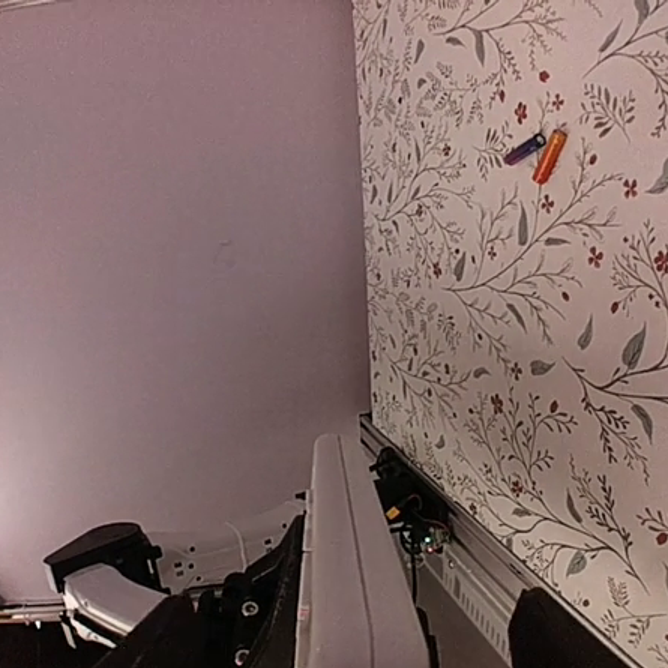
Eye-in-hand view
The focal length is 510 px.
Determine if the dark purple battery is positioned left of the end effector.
No.
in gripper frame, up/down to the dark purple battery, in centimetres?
9.0 cm up.
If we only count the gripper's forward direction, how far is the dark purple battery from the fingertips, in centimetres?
30.3 cm.
